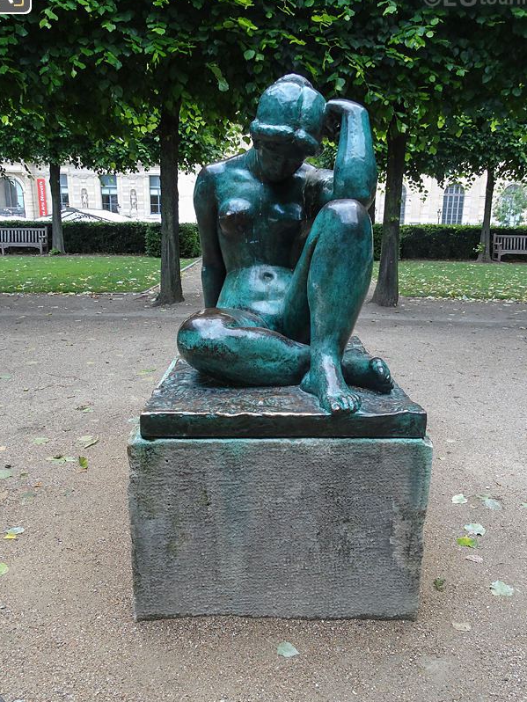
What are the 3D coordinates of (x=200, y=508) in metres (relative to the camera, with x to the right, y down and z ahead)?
(-0.25, 0.63, 2.38)

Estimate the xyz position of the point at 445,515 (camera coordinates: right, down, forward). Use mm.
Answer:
(1049, 950, 3423)

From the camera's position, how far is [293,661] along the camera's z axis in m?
2.28

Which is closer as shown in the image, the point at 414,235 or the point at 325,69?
the point at 325,69

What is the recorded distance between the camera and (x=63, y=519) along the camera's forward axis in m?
3.33

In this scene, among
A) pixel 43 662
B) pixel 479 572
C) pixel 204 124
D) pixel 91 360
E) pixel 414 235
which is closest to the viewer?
pixel 43 662

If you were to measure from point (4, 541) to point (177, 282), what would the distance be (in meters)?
7.70

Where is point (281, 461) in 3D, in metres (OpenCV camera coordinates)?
(0.07, 0.43, 2.33)

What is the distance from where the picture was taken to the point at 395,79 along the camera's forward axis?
719 cm

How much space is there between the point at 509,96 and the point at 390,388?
6.19 m

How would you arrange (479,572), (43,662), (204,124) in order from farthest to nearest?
1. (204,124)
2. (479,572)
3. (43,662)

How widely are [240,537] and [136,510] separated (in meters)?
0.43

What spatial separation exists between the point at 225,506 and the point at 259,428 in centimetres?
36

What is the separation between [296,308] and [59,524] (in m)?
1.79

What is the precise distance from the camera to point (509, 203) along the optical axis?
3048 cm

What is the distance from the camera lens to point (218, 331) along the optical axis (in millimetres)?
2493

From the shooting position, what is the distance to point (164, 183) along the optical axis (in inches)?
393

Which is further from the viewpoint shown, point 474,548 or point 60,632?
point 474,548

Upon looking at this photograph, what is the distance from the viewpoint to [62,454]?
4.20 m

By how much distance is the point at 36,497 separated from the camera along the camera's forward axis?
11.7 feet

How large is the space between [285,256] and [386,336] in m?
5.46

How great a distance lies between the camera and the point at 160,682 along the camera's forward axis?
2.18 metres

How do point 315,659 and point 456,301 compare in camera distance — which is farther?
point 456,301
